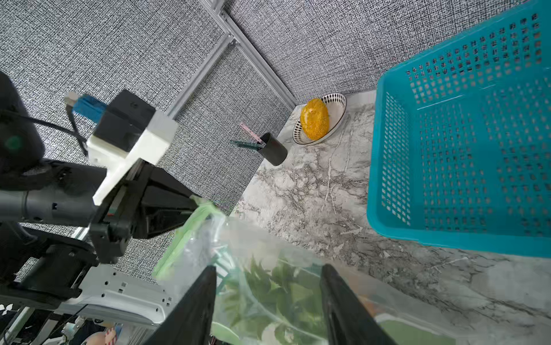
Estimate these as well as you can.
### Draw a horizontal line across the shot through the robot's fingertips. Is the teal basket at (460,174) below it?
No.

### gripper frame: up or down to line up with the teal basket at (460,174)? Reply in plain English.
In gripper coordinates, pointing straight at the teal basket at (460,174) requires the gripper to move down.

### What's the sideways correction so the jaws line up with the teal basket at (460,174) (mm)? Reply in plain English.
Measured left/right from the fingertips, the teal basket at (460,174) sits 318 mm to the right.

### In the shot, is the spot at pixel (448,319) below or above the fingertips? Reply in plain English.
The spot at pixel (448,319) appears below the fingertips in the shot.

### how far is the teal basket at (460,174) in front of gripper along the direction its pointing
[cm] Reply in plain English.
In the gripper's forward direction, the gap from the tips to the teal basket at (460,174) measures 22.2 cm.

